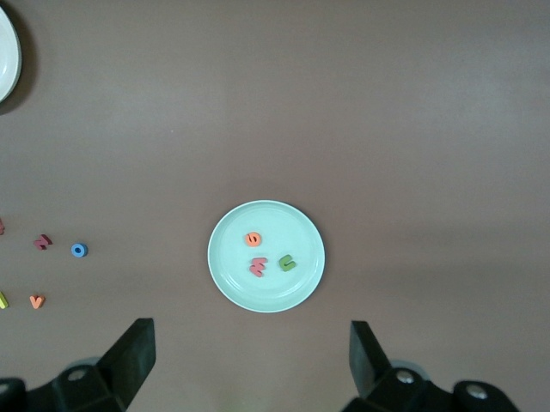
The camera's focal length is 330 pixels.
(1) sideways offset the blue plate near 279,285 vs gripper
Solution: right: 19 millimetres
(2) if the hand moves 200 millimetres straight ahead, does it still fall short of the blue plate near 279,285
Return a boolean.
Solution: true
